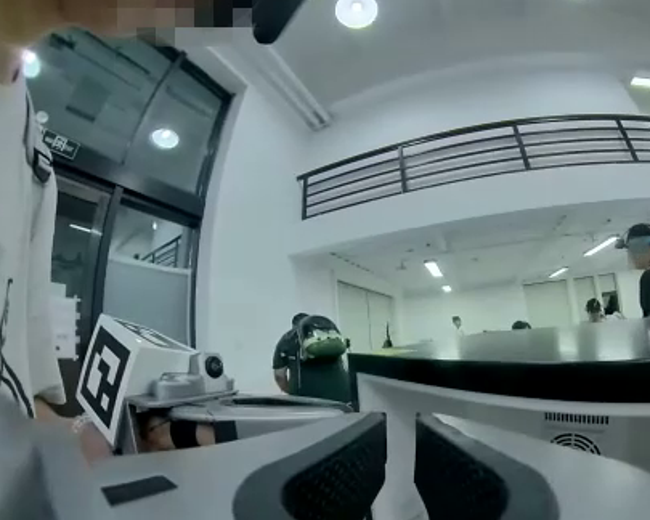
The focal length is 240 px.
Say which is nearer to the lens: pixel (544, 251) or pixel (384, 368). pixel (384, 368)
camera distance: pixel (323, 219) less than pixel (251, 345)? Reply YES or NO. NO
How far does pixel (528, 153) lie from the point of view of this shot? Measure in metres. 2.13
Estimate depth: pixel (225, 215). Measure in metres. 2.72
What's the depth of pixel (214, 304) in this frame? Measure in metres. 2.44
